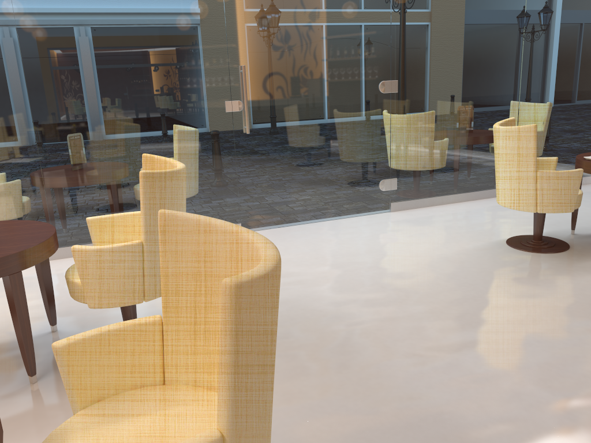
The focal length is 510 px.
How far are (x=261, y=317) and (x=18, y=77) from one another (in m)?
3.84

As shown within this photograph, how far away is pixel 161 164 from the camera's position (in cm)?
295

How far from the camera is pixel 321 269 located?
12.8 ft

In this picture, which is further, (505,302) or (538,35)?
(538,35)

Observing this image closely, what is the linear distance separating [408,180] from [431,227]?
79 cm

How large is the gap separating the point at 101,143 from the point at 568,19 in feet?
16.8

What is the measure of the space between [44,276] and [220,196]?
2052 millimetres

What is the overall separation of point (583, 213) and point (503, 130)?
1.87 metres

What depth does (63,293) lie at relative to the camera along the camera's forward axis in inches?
144

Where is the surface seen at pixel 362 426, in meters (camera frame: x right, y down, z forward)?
(0.28, 0.85, 2.11)

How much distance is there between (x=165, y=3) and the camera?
425 cm

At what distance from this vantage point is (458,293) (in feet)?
11.0

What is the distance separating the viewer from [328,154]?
16.6ft

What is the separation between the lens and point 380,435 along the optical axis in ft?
6.74

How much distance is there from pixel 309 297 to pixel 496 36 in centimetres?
379

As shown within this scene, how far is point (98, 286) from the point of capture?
8.12 feet

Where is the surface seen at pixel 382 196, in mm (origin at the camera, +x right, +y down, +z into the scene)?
(916, -259, 5397)

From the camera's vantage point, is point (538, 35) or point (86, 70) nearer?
point (86, 70)

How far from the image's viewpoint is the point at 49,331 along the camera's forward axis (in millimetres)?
3088

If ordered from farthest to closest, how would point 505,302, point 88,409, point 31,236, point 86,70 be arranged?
point 86,70, point 505,302, point 31,236, point 88,409

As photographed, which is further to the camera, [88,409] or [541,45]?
[541,45]

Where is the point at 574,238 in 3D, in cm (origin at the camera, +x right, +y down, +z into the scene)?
(237, 14, 434)

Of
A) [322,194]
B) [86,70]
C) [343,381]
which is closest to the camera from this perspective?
[343,381]
